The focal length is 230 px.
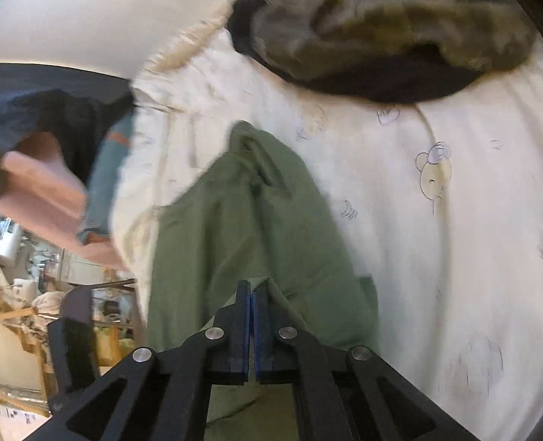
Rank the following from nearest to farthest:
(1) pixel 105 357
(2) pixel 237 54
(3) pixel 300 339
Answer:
(3) pixel 300 339
(2) pixel 237 54
(1) pixel 105 357

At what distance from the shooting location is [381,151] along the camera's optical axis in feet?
0.658

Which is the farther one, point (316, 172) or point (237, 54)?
point (237, 54)

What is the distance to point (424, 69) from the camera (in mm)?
151

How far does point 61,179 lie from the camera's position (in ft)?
1.568

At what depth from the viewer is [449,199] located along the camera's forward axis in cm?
14.4

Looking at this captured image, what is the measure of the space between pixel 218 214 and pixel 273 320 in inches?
10.62

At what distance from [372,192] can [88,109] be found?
1076 millimetres

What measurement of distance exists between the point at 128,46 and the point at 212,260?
150.8 cm

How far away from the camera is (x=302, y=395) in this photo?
5.1 cm

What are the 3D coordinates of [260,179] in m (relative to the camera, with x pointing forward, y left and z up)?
(0.280, 0.013, 0.049)

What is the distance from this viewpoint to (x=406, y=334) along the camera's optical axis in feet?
0.479

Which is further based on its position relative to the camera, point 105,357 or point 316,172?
point 105,357

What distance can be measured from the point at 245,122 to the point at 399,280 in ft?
0.970

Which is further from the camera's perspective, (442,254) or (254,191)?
(254,191)

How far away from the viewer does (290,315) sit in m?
0.091

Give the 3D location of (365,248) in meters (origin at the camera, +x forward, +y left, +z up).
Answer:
(0.195, -0.084, -0.024)

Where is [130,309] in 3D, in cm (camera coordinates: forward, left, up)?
(168.0, 122.6, -77.6)

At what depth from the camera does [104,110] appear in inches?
28.77

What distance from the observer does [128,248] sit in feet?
1.804

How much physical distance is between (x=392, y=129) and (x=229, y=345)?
0.734 ft

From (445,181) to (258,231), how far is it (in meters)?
0.201

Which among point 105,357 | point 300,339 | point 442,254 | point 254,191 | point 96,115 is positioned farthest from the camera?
point 105,357
